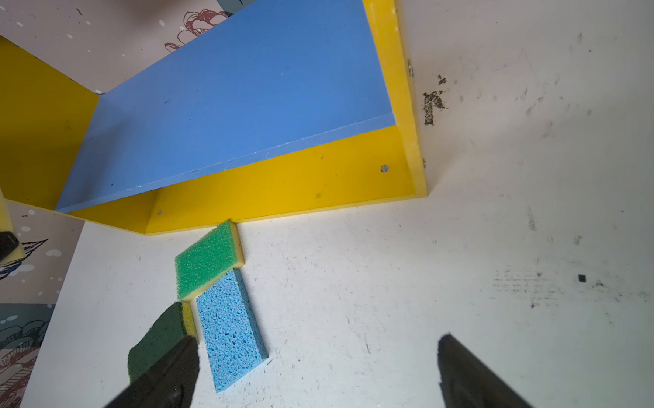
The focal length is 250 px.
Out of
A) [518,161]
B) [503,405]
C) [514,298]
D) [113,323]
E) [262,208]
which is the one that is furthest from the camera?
[113,323]

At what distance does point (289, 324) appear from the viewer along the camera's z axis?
11.74 inches

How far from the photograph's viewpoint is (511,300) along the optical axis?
22.1cm

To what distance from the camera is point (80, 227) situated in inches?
25.89

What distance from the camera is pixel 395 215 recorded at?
28.7 centimetres

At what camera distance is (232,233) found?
363mm

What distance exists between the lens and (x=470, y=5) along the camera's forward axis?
0.34m

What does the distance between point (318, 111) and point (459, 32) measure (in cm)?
26.8

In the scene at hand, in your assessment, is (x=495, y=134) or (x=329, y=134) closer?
(x=329, y=134)

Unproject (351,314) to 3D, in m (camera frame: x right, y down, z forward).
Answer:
(0.027, 0.113, 0.271)

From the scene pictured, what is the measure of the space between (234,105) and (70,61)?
62.1 cm

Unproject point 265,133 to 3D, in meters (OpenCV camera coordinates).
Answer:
(-0.052, -0.056, 0.208)

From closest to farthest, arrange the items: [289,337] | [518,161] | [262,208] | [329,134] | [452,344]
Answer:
[452,344] → [329,134] → [518,161] → [289,337] → [262,208]

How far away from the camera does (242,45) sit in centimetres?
27.0

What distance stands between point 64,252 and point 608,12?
1074mm

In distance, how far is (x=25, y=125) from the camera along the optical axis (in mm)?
337

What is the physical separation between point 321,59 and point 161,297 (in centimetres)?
42.6

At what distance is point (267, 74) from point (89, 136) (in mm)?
360

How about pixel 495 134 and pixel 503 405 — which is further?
pixel 495 134

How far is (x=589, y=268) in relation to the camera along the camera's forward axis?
0.681ft

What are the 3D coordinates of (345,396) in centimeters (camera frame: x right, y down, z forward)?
(1.9, 18.1, 24.9)

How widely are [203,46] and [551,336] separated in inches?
17.75

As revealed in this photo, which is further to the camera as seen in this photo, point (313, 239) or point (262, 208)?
point (262, 208)
